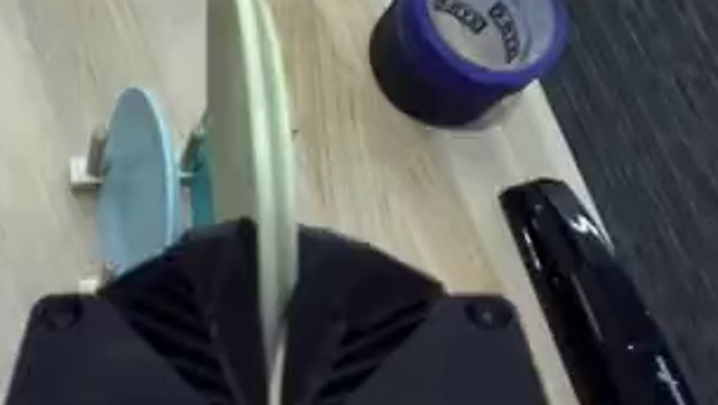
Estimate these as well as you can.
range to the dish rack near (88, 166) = 18 inches
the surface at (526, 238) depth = 22 inches
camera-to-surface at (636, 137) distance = 68 inches
